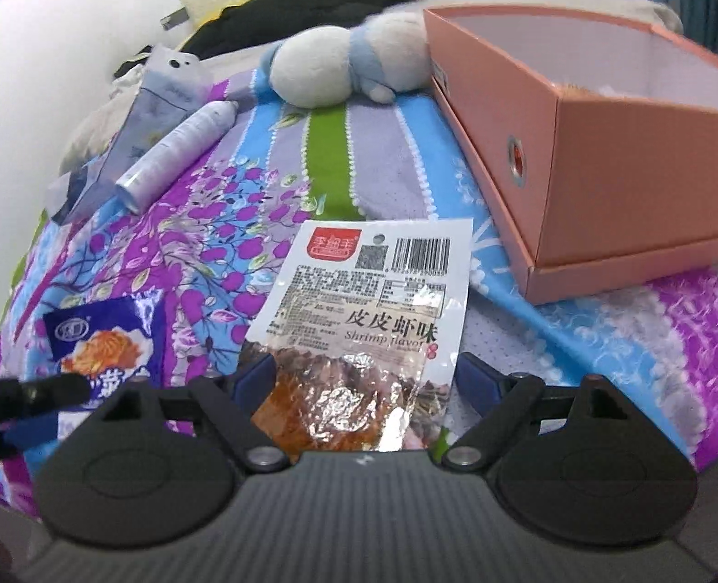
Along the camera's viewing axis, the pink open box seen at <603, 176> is 0.103 meters out.
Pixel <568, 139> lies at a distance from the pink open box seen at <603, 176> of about 0.025 meters.
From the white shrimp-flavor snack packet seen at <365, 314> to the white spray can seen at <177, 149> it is 0.355 meters.
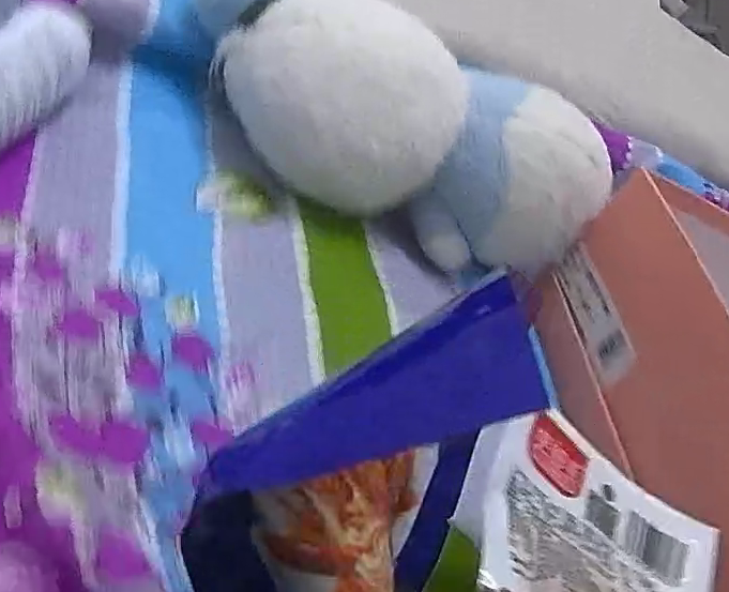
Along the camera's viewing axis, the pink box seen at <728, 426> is 0.332 meters out.
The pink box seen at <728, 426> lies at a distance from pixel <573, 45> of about 0.502 meters.
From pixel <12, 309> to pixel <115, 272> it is 0.054 meters.
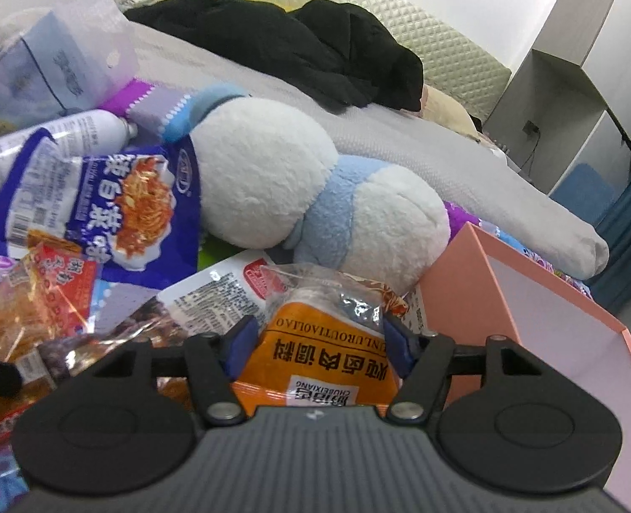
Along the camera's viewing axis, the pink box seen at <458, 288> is 0.169 meters out.
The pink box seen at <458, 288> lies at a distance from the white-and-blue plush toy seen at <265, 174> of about 0.142 meters.
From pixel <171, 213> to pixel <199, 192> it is 0.027 meters.
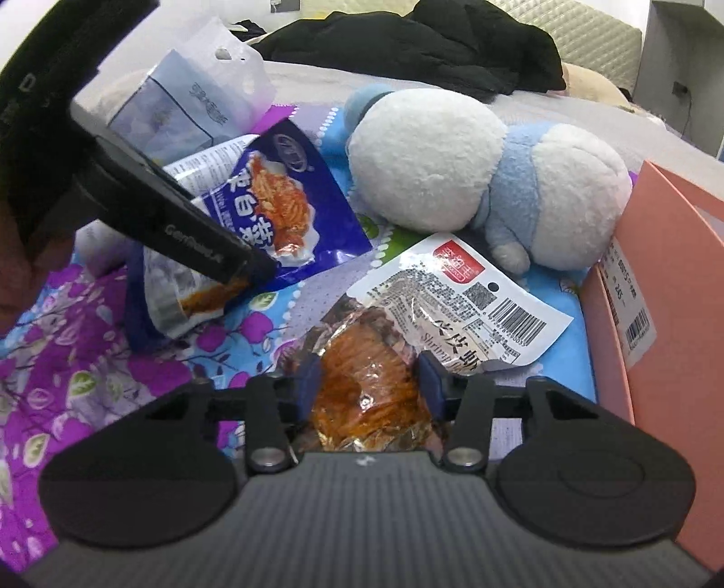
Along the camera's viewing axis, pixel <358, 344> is 0.144 meters out.
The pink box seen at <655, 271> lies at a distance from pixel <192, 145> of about 0.347 meters.
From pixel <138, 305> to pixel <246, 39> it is 1.682 meters.
